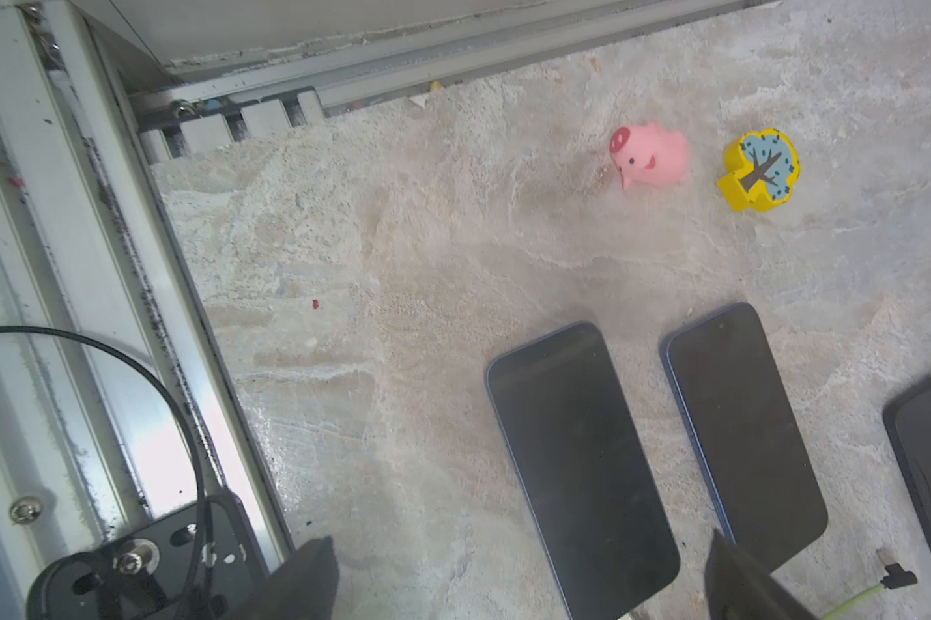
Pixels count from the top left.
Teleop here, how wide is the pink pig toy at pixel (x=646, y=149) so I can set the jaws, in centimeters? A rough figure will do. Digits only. 4
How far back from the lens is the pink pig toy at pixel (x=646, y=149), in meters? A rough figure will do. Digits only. 0.24
